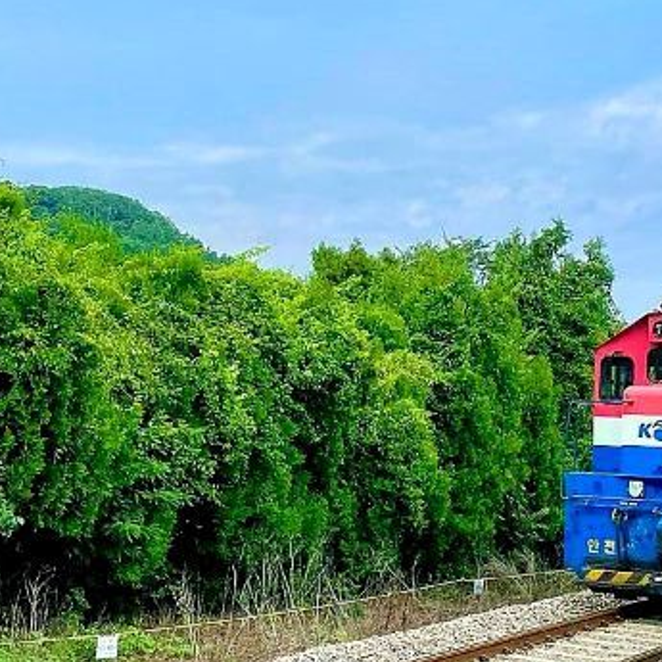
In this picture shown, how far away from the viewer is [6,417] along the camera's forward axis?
1321 cm

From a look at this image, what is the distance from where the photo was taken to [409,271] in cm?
2556

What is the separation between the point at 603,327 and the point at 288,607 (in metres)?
16.6

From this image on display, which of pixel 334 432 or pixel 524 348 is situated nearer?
pixel 334 432

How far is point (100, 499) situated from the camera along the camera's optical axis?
14048mm

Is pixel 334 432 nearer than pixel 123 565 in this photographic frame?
No

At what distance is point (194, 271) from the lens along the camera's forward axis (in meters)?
17.4

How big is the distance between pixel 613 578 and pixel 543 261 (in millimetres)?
15526

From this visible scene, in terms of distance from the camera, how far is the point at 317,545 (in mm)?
18438

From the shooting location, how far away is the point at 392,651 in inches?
557

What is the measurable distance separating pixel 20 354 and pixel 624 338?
323 inches

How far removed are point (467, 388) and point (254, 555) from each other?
22.1 feet

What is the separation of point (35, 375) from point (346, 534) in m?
7.41

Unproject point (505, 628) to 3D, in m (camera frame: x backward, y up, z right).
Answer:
(-16.23, -3.30, 1.95)

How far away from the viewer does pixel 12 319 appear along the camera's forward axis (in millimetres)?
13100

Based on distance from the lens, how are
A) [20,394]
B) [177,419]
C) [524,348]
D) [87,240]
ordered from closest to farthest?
[20,394]
[177,419]
[87,240]
[524,348]

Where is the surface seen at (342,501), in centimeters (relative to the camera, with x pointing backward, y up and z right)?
(-1911, -224, 15)

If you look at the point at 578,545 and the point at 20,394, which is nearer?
the point at 20,394

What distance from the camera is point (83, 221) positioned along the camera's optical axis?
20.3 metres

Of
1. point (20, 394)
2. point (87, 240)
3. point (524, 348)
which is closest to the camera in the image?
point (20, 394)

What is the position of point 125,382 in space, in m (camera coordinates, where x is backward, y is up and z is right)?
(-14.75, -0.52, -2.09)

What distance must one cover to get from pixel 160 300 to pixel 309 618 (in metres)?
3.98

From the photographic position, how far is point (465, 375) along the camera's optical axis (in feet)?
74.9
